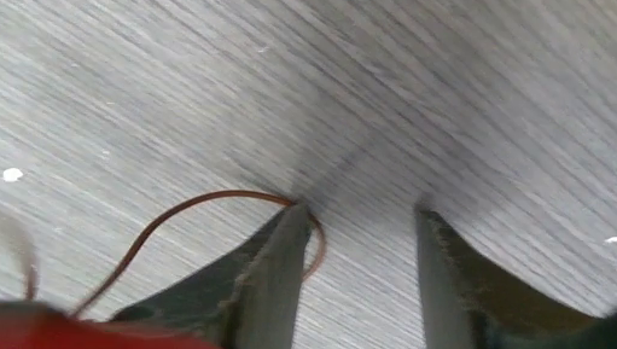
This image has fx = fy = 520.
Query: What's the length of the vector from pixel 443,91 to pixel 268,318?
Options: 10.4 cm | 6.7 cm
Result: 6.7 cm
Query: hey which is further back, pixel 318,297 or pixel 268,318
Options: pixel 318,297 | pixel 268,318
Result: pixel 318,297
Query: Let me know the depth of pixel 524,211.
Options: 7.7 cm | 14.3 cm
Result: 14.3 cm
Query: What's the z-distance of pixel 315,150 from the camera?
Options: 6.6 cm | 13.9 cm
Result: 13.9 cm
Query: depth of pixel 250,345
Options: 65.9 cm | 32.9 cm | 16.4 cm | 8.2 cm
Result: 8.2 cm
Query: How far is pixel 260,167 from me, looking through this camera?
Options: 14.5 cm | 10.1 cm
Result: 14.5 cm
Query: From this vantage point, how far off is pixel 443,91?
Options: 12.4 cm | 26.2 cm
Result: 12.4 cm
